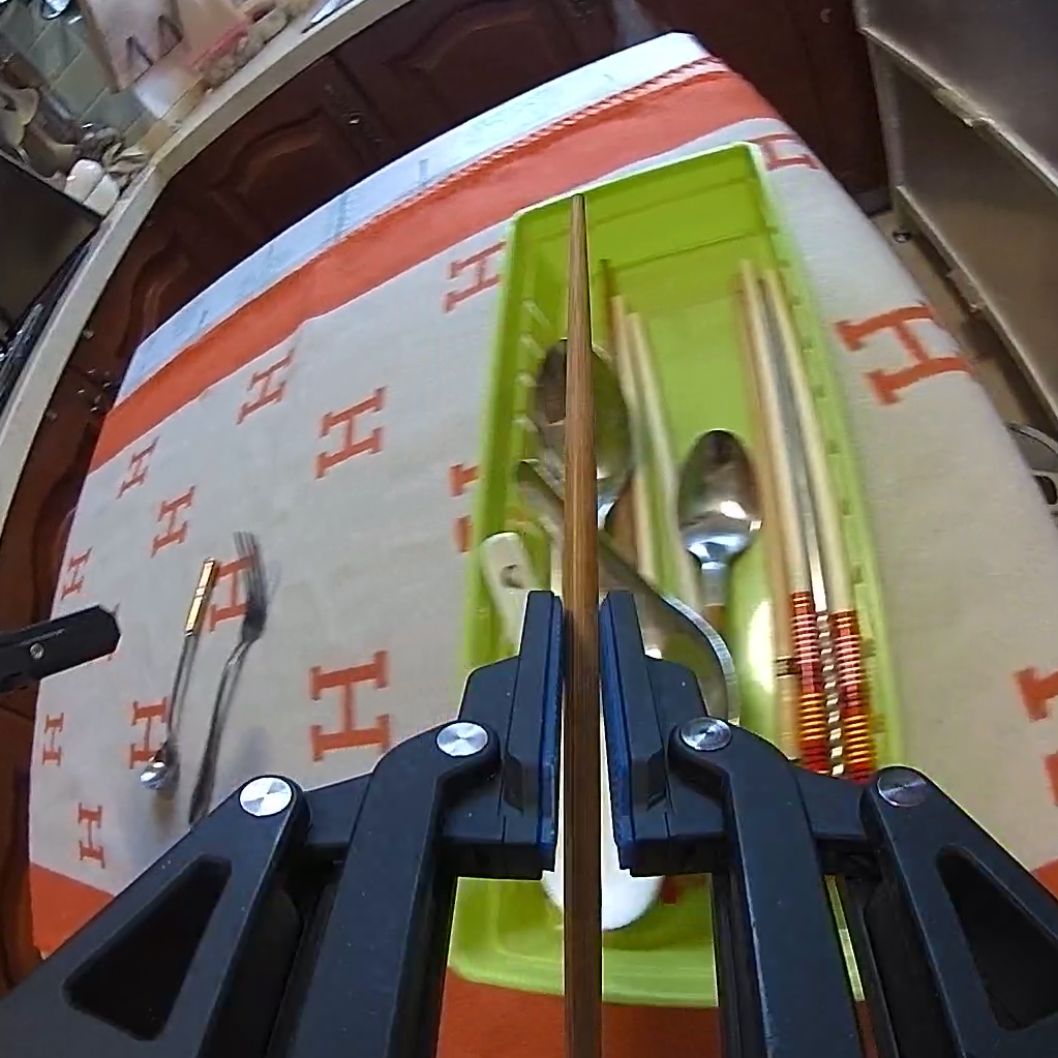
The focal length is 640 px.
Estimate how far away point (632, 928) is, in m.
0.15
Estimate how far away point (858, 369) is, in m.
0.22
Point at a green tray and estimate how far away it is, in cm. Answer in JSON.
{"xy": [675, 233], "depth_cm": 28.3}
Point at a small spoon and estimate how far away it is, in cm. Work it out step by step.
Location: (715, 480)
Edge pixels: (680, 534), (760, 523)
Size in the image = √((760 - 680)² + (534 - 523)²) = 81 px
Physical size ≈ 2.7 cm
Depth = focal length · physical size / size in the image = 640 · 2.7 / 81 = 21.3 cm
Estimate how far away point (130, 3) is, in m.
0.71
